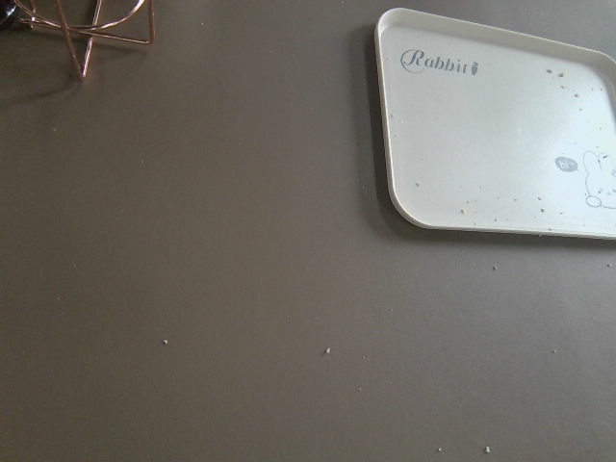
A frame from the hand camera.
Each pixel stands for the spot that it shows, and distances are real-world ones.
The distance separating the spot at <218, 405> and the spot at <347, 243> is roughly 15.0 cm.
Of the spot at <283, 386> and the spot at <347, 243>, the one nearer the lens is the spot at <283, 386>.
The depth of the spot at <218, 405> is 29.1 cm.
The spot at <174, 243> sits 31.5 cm from the camera.
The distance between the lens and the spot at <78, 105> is 32.5 cm.
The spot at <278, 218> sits 34.3 cm from the camera.
